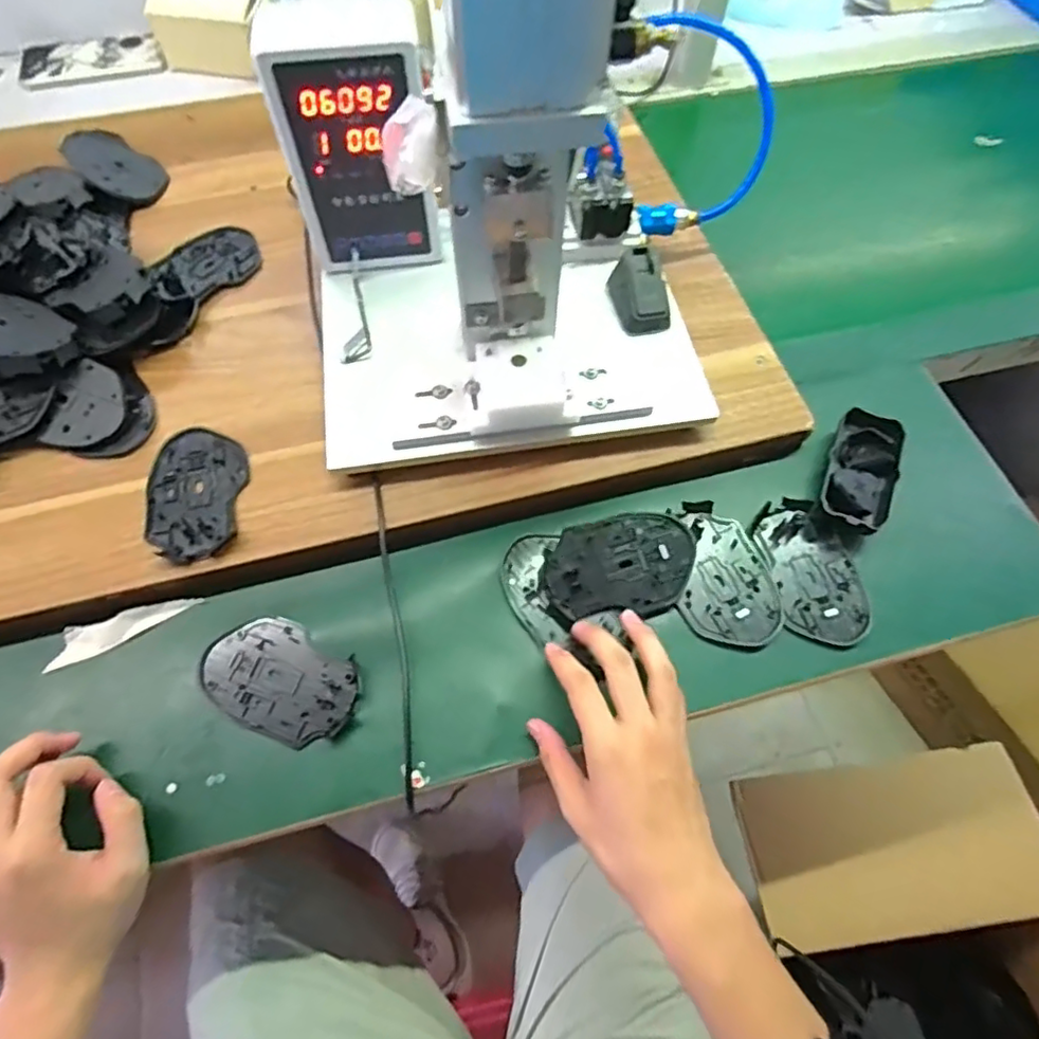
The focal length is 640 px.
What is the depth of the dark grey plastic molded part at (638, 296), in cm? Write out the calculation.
Edge pixels: (628, 247), (648, 334)
Real size: about 7.4 cm
Size in pixels = sqrt((648 - 628)^2 + (334 - 247)^2) = 89 px
Distance from the camera = focal length * real size / size in pixels = 640 * 7.4 / 89 = 53.2 cm
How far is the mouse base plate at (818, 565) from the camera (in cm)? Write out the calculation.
Edge pixels: (784, 499), (839, 648)
Real size: about 12.2 cm
Size in pixels = sqrt((839 - 784)^2 + (648 - 499)^2) = 159 px
Distance from the camera = focal length * real size / size in pixels = 640 * 12.2 / 159 = 49.1 cm
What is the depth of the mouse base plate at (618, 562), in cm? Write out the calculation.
Edge pixels: (541, 570), (692, 570)
Real size: about 11.4 cm
Size in pixels = 692 - 541 = 151 px
Distance from the camera = focal length * real size / size in pixels = 640 * 11.4 / 151 = 48.3 cm
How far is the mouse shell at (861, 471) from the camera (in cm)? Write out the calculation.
Edge pixels: (877, 415), (846, 527)
Real size: about 9.4 cm
Size in pixels = sqrt((877 - 846)^2 + (527 - 415)^2) = 116 px
Distance from the camera = focal length * real size / size in pixels = 640 * 9.4 / 116 = 51.9 cm
